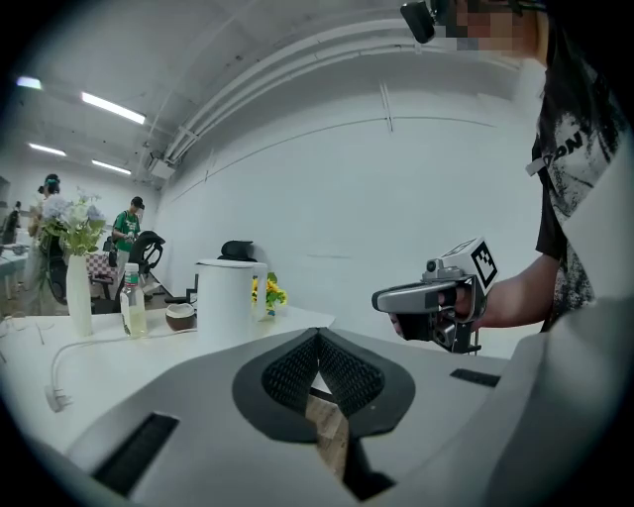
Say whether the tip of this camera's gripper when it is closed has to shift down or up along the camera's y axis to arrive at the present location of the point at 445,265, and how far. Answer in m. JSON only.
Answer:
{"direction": "up", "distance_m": 0.035}

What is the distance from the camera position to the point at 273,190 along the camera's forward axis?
123.6 cm

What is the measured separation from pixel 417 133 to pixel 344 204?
0.773 meters

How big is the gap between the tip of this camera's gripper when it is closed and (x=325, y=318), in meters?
0.635

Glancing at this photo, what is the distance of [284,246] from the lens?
1.133 metres

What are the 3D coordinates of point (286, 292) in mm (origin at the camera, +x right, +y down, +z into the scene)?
(-226, 288, 1091)

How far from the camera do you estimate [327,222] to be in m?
1.003

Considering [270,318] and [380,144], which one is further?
[380,144]

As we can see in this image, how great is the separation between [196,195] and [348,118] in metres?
2.476

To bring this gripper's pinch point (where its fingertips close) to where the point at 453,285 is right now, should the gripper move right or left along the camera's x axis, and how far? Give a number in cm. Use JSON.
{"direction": "right", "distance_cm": 16.6}

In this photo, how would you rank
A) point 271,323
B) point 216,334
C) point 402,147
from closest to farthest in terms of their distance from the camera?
point 216,334 → point 271,323 → point 402,147

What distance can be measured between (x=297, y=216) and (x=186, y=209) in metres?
2.494

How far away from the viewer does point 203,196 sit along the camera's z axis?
1.858 metres

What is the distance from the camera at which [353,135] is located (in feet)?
3.174

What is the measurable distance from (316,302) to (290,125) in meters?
1.705

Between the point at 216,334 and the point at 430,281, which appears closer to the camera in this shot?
the point at 430,281

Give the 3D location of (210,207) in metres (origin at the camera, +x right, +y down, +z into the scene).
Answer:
(-1.424, -0.630, 1.712)

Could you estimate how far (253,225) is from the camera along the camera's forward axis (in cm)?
130.3

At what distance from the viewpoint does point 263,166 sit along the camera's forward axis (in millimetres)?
1336

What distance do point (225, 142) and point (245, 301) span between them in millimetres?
2730

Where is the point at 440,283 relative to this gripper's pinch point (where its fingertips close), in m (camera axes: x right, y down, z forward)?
(0.153, -0.015, 0.052)

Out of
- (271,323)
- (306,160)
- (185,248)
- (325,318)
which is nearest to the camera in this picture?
(271,323)

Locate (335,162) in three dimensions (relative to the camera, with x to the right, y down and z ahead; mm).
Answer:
(137, -686, 1013)

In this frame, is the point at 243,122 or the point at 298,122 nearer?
the point at 298,122

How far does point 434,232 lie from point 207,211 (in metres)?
2.434

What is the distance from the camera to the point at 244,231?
134.9 centimetres

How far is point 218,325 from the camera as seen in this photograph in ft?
0.914
